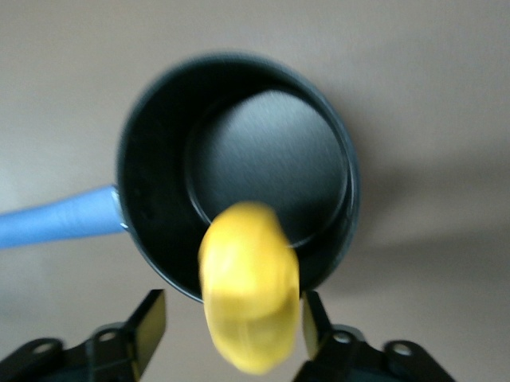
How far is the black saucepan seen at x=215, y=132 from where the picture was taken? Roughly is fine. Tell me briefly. The estimated depth of the black saucepan seen at x=215, y=132 from the camera is 26 cm.
